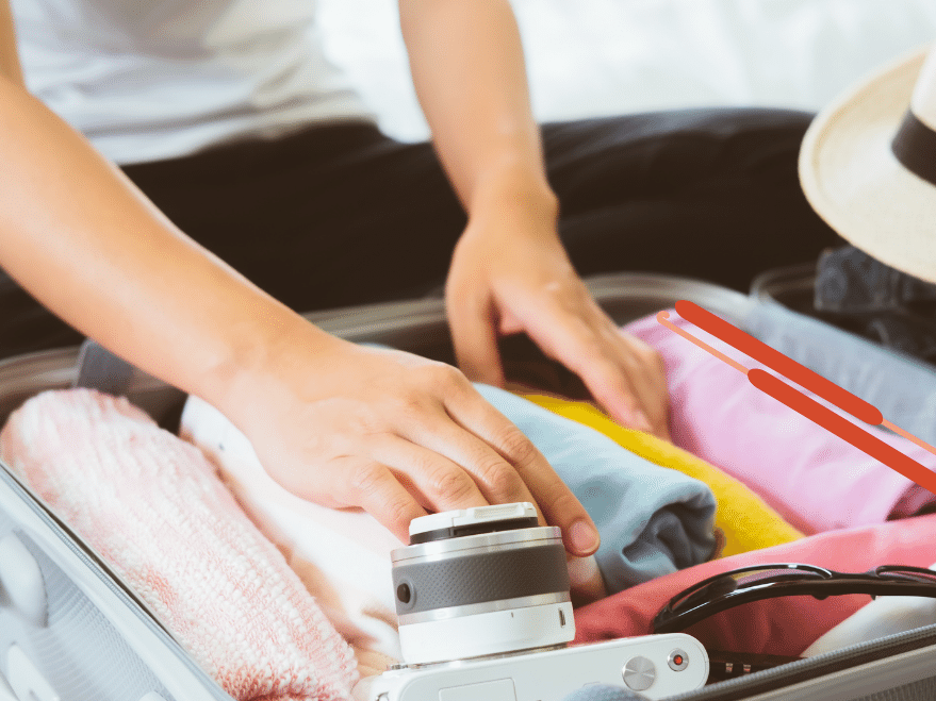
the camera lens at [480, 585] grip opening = 0.064 m
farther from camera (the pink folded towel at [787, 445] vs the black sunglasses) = the pink folded towel
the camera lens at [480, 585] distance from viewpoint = 0.497 m
